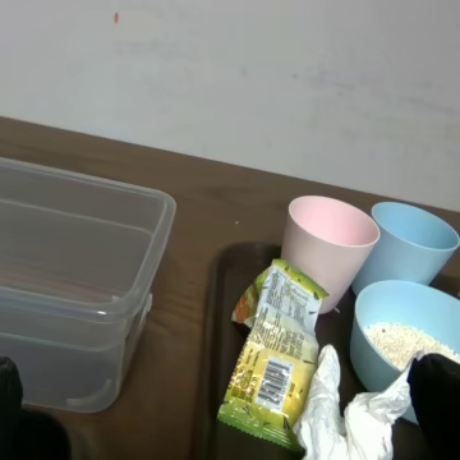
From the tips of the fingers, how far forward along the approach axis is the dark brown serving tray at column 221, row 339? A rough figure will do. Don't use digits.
Seven inches
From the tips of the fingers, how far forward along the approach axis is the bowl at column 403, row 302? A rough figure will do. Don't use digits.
Eight inches
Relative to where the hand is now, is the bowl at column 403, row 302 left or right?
Right
